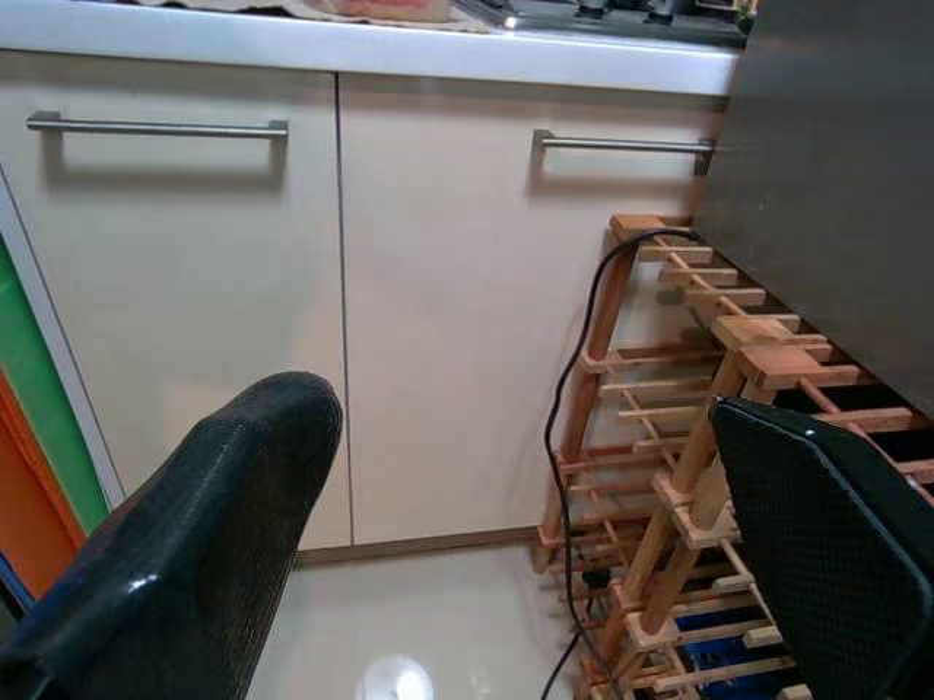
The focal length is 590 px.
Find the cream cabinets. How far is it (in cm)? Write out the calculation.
Pixel: (190, 290)
Edges: (43, 272), (339, 263)
Size in pixels = √((339 − 43)² + (272 − 263)²) = 296 px
Physical size ≈ 28.2 cm
Depth = focal length × physical size / size in pixels = 590 × 28.2 / 296 = 56.2 cm
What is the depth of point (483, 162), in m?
0.587
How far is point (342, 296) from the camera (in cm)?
64.9
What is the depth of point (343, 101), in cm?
53.3
